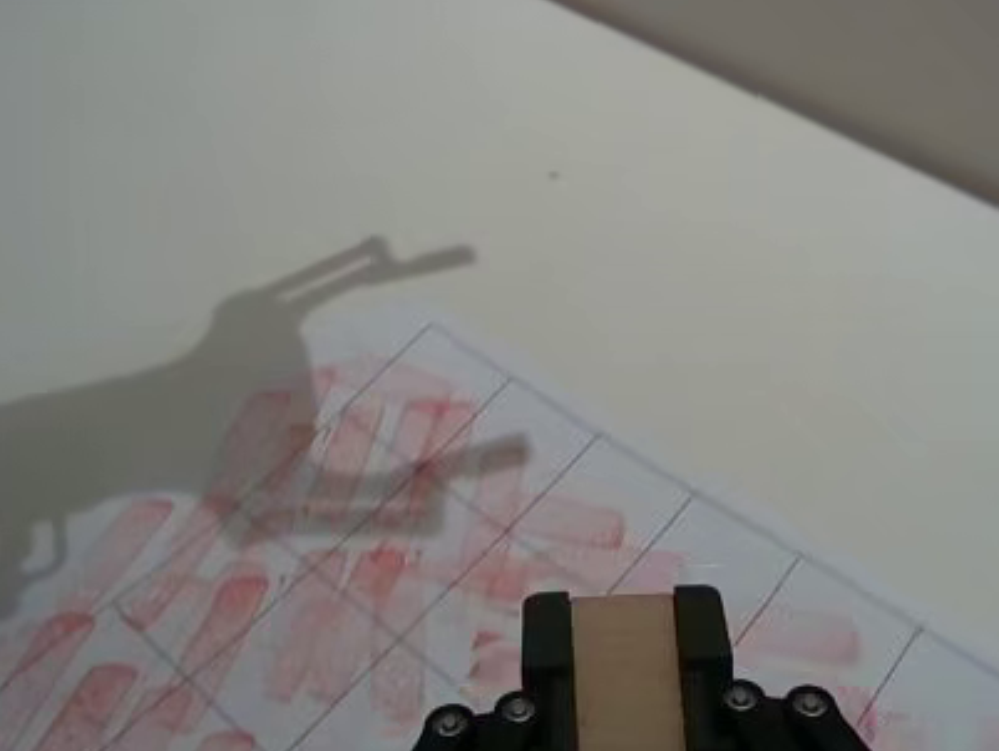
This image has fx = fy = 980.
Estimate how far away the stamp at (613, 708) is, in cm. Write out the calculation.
Physical size ~ 1.6 cm
Edges: (574, 710), (681, 705)
Size in the image = sqrt((681 - 574)**2 + (710 - 705)**2) = 107 px
Depth = focal length * physical size / size in the image = 980 * 1.6 / 107 = 14.7 cm
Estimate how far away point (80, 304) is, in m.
0.325
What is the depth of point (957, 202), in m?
0.320
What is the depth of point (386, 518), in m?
0.260
